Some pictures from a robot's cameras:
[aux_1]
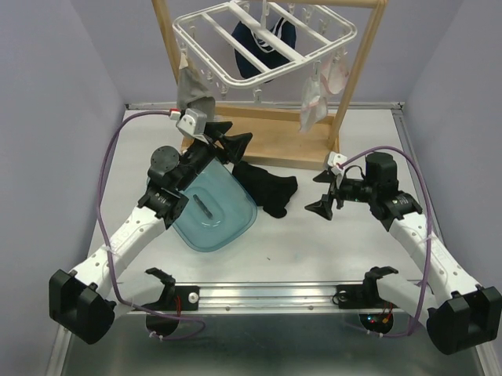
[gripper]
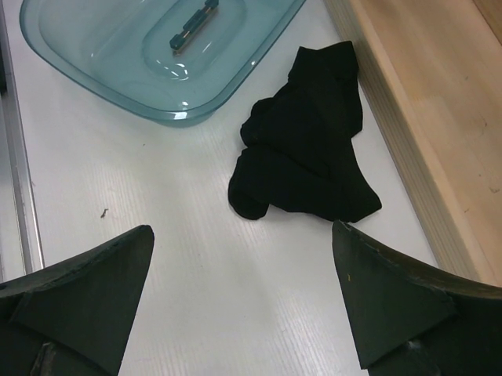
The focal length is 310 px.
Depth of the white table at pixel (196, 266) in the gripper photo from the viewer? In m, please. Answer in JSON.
{"value_m": 0.328}
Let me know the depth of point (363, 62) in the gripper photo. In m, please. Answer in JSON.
{"value_m": 0.393}
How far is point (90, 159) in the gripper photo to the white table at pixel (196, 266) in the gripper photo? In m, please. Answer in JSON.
{"value_m": 0.182}
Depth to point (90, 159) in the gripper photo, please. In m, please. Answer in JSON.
{"value_m": 0.367}
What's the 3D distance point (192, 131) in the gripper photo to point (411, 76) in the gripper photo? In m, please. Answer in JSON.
{"value_m": 0.300}
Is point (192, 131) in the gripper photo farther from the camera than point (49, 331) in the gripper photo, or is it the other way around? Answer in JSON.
{"value": "point (192, 131) in the gripper photo"}
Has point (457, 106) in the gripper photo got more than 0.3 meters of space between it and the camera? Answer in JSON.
{"value": true}
